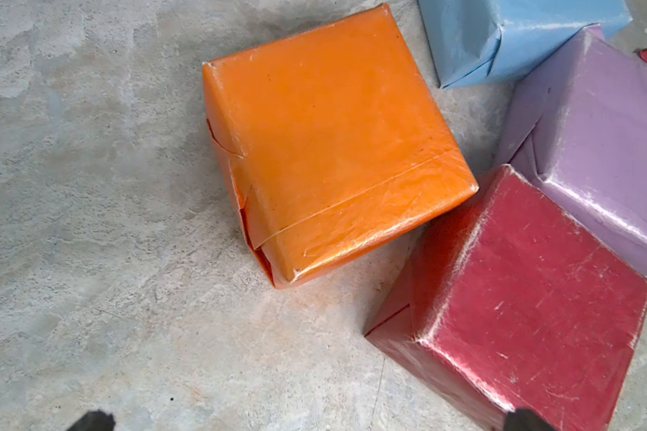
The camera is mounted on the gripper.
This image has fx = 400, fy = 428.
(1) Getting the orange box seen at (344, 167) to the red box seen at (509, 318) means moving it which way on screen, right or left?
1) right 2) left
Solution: 1
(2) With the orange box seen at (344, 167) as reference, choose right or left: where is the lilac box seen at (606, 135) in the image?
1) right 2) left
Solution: 1
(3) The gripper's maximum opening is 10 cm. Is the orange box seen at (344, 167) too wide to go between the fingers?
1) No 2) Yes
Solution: 2
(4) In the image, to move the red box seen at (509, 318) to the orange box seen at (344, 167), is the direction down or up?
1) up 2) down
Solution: 1
